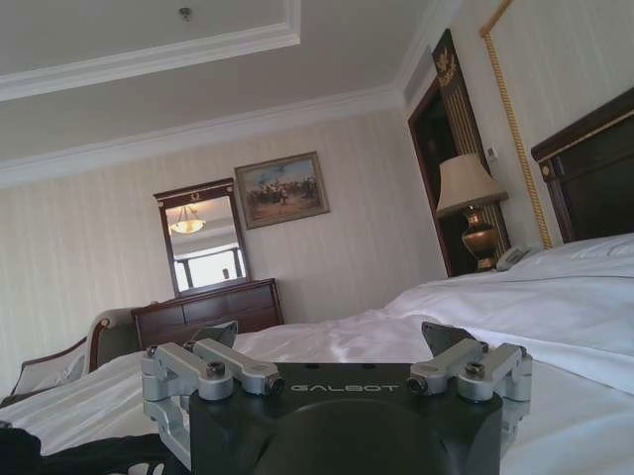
What is the distance between point 298,189 and point 325,215, measured point to point? In m, please. Reply in plain English.
Just about 0.35 meters.
quick check: point 298,189 or point 597,288 closer to cam? Reply in plain English.
Closer: point 597,288
Give me the depth of point 142,155. In m, please. Reply in plain English.
Maybe 3.62 meters.
What's the depth of point 325,215 in this frame? In m, please. Reply in plain English.
I'd say 3.61 meters.
